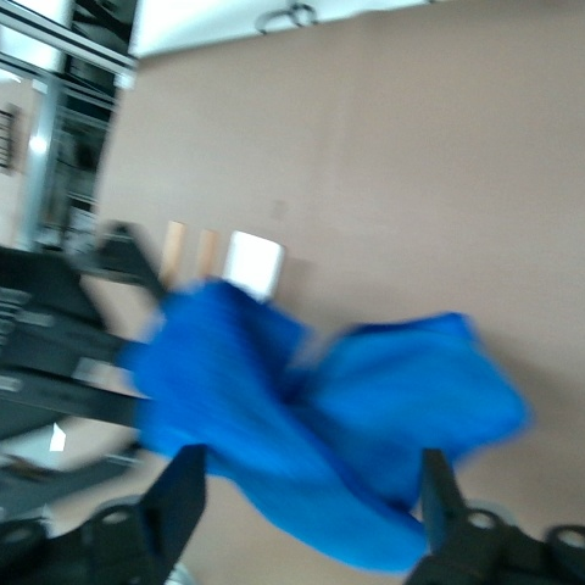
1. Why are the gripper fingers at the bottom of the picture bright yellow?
They aren't yellow; they're black.
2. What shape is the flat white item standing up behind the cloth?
It looks like a rectangle with rounded corners.
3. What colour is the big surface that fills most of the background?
It is a light brown or beige colour.
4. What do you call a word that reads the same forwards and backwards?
It is called a palindrome.
5. Along the approach direction, how far must the gripper still advance to reach the towel at (319, 414)? In cm, please.
3.6 cm
